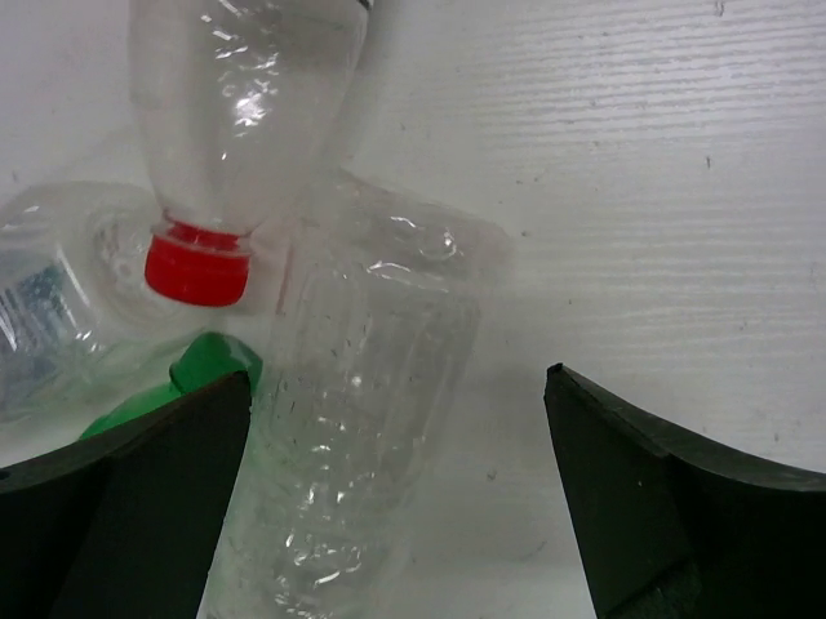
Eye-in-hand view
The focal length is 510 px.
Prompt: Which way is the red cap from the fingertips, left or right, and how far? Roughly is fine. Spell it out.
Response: six centimetres left

